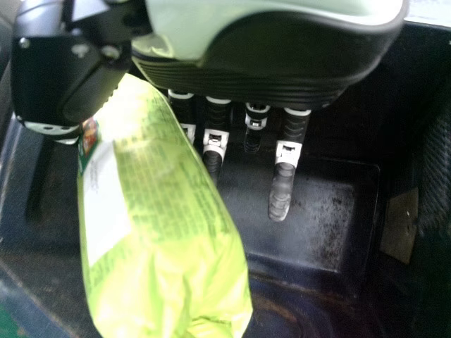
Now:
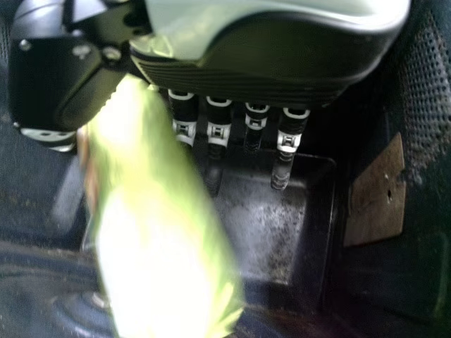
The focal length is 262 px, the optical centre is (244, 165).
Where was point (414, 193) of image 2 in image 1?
[418, 241]
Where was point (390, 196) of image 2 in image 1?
[408, 231]
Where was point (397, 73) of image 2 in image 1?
[422, 134]
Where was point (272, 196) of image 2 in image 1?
[325, 197]
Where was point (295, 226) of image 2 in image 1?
[344, 223]
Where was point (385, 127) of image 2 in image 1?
[411, 172]
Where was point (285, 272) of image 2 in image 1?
[335, 262]
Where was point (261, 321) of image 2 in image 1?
[314, 305]
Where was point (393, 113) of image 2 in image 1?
[417, 165]
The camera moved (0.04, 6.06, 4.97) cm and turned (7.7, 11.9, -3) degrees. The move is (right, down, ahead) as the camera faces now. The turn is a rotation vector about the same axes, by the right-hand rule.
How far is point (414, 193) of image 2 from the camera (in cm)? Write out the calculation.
Match in image 1: (418, 241)
Lens distortion: too large to triangulate
Estimated depth ≈ 10.4 cm
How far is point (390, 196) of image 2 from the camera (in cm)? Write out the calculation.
Match in image 1: (408, 231)
Lens distortion: too large to triangulate
Estimated depth ≈ 13.1 cm
